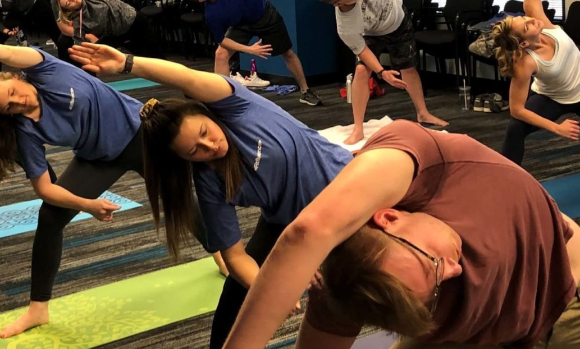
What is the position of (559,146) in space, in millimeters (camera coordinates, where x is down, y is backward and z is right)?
(-172, -6359, 1660)

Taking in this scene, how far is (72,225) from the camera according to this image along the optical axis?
215 inches

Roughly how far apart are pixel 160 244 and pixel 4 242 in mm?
828

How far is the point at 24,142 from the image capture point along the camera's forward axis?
359 cm

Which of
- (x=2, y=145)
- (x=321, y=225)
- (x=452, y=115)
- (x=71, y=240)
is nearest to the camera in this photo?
(x=321, y=225)

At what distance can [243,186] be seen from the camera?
8.85 ft

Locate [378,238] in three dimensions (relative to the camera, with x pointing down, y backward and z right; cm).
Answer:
(9, -141, 12)

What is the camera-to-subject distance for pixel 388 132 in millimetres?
1581

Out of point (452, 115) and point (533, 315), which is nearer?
point (533, 315)

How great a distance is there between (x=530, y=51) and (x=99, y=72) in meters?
2.52

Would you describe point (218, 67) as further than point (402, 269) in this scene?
Yes

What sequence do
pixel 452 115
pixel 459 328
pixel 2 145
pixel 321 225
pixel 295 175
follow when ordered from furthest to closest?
pixel 452 115 > pixel 2 145 > pixel 295 175 > pixel 459 328 > pixel 321 225

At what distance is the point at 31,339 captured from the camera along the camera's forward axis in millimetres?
3855

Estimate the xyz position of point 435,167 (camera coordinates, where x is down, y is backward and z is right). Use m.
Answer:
(-0.01, -1.56, 0.22)

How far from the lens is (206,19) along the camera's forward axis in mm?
8252

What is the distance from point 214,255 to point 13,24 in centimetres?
684

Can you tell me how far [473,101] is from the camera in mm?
7937

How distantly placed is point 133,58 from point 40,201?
10.5 ft

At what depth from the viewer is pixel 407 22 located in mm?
7260

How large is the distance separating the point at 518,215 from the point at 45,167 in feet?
7.75

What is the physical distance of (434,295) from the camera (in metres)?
1.47

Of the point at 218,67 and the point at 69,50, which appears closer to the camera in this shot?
the point at 69,50

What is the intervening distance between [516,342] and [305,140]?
1.08m
